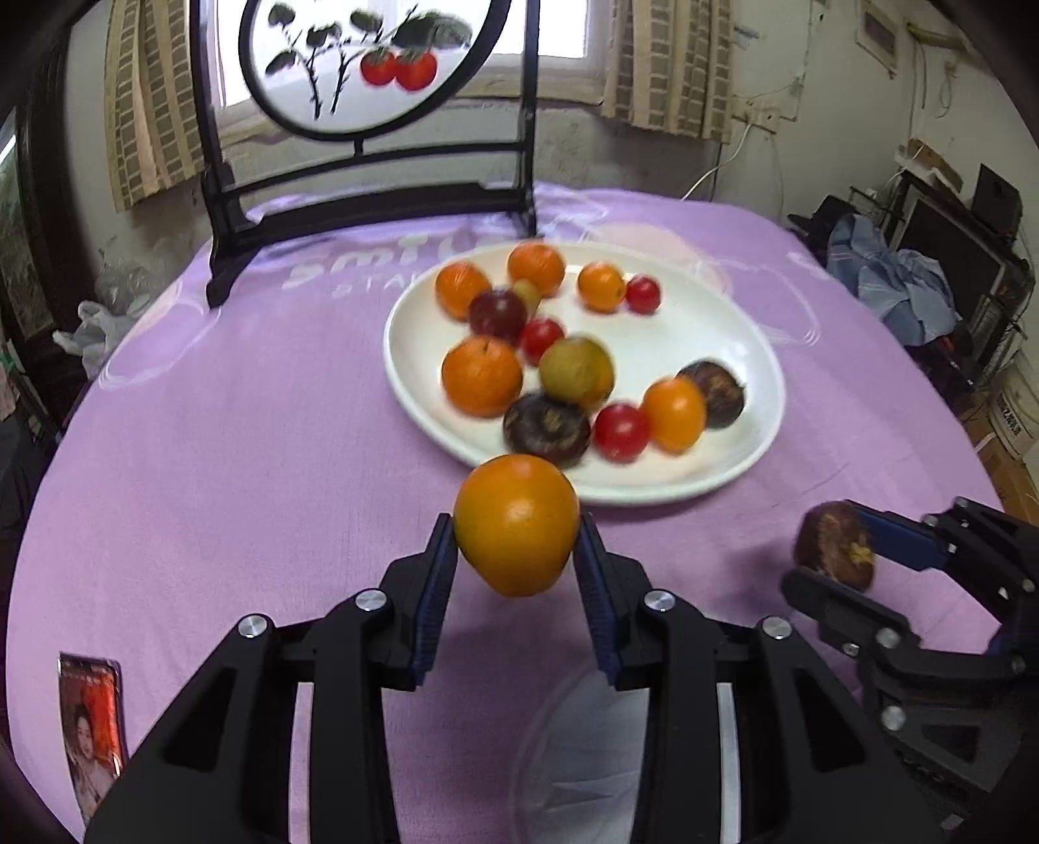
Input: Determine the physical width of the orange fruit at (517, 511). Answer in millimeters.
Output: Approximately 36 mm.
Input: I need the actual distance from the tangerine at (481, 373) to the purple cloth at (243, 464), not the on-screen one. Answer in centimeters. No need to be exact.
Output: approx 15 cm
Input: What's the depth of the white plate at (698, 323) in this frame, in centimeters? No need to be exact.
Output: Somewhere near 29 cm.
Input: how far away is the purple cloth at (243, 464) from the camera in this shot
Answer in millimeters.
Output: Approximately 198 mm.
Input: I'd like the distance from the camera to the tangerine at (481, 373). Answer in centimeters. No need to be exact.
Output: Its depth is about 20 cm.
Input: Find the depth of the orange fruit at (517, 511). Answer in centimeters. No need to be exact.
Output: It's about 10 cm away.
